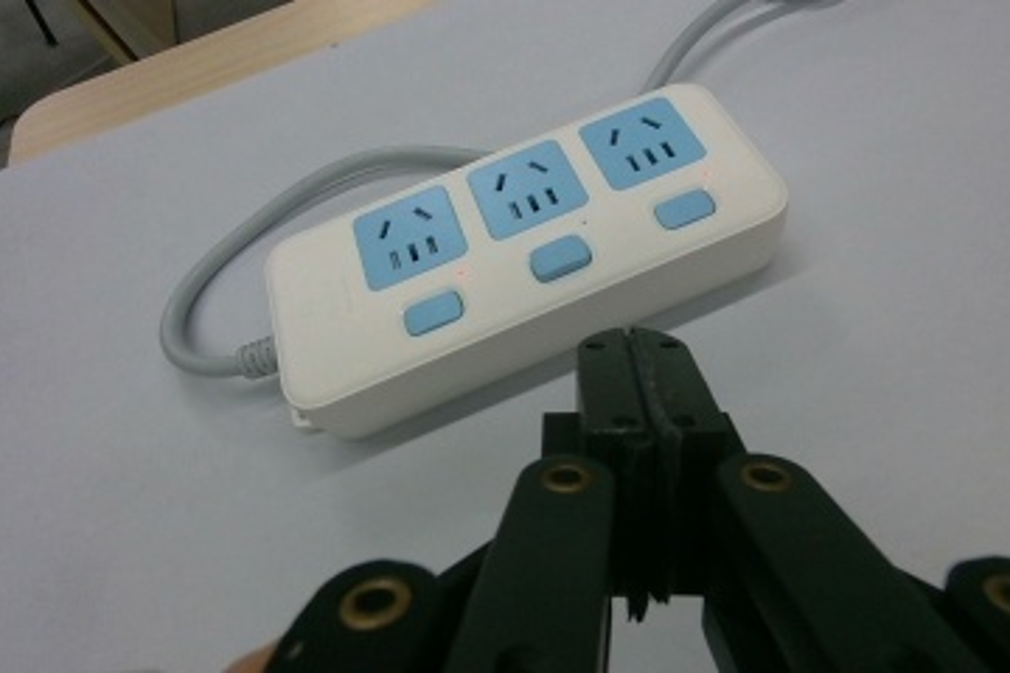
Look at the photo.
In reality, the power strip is 72mm wide.
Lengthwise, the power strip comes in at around 165mm.
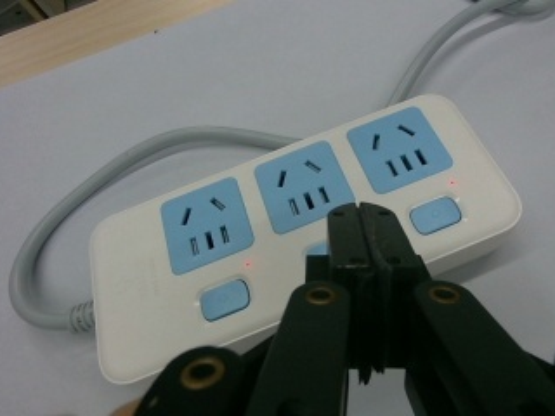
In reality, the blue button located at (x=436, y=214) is 11mm wide.
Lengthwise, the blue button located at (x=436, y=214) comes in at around 18mm.
